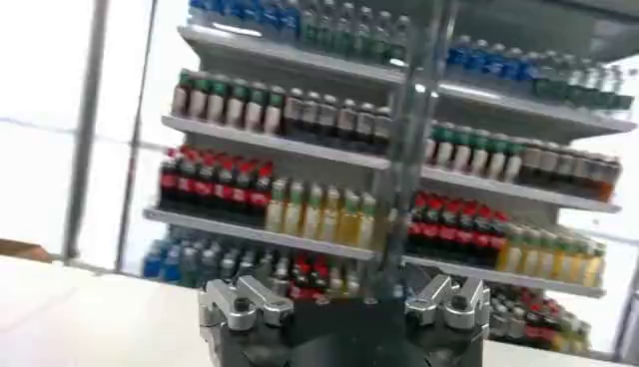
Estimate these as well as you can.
what is distance of the spot at pixel (x=335, y=172) to the camera
Tell me briefly. -> Roughly 1.57 m.
the spot at pixel (x=79, y=80) or the spot at pixel (x=214, y=166) nearer to camera
Tell me briefly. -> The spot at pixel (x=214, y=166), I think.
How far away from the viewer does the spot at pixel (x=544, y=259) sit? Tell me briefly. -> It's 1.34 m away.
